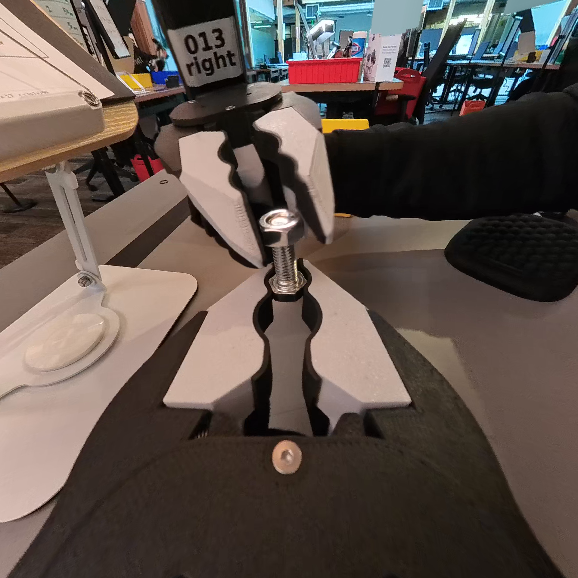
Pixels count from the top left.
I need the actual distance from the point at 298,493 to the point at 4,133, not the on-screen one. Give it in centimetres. 21.3 cm.
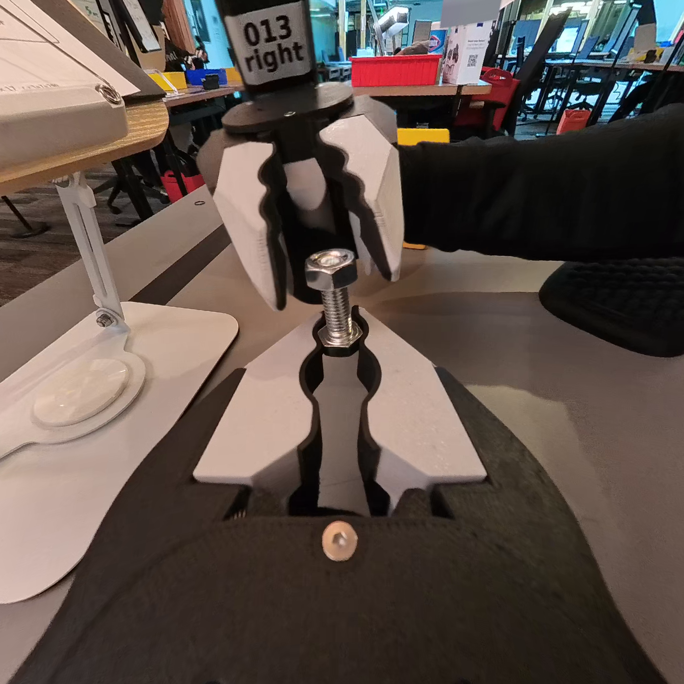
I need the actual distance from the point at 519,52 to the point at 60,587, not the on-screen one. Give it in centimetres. 653.3 cm.
